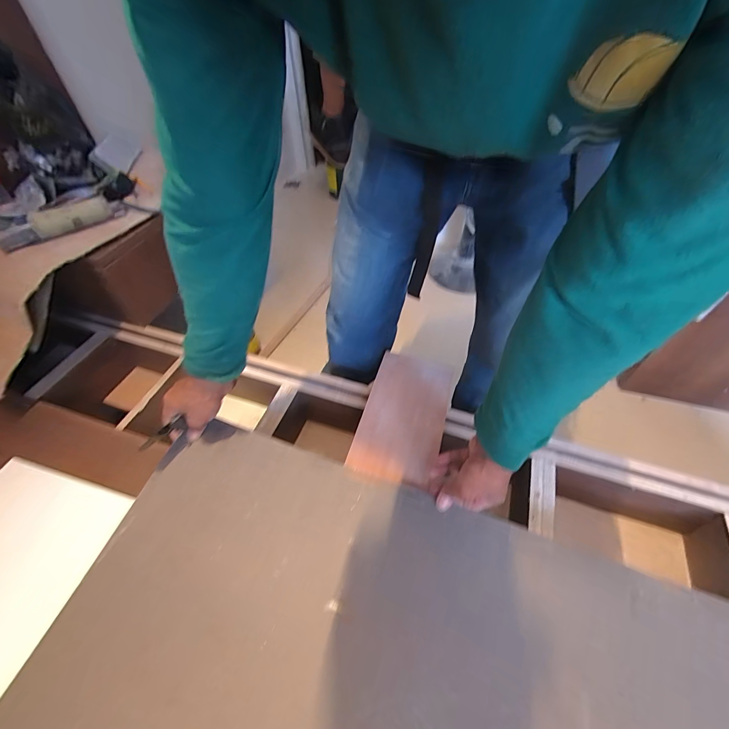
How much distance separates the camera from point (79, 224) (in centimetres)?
73.2

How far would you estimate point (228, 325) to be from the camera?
0.43 m

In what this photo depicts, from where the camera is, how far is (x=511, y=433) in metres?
0.38

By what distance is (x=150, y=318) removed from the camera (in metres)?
0.84

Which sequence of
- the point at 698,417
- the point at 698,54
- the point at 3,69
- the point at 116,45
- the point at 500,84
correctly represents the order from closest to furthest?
the point at 698,54, the point at 500,84, the point at 3,69, the point at 116,45, the point at 698,417

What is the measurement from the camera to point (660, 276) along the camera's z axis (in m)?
0.23

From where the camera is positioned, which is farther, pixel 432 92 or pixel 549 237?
pixel 549 237

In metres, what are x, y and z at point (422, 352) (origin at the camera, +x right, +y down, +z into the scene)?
(0.123, -0.026, 0.739)

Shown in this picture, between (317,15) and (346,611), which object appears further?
(346,611)

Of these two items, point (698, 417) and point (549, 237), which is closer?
point (549, 237)

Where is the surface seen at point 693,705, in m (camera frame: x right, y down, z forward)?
(0.365, 0.377, 0.388)

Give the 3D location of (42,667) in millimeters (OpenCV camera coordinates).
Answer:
(-386, 363, 420)

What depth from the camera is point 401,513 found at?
52.3 cm

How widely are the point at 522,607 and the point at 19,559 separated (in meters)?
0.79

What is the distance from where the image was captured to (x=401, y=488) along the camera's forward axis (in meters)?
0.55

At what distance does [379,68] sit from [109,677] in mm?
674

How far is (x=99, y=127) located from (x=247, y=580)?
3.617ft

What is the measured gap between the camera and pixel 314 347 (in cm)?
132.1

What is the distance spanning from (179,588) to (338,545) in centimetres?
21.7

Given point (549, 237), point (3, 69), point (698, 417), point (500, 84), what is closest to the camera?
point (500, 84)

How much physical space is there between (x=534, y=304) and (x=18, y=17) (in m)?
1.26

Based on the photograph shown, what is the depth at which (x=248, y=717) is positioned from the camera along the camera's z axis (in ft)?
1.28

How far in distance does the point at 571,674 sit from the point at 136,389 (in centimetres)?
108.2
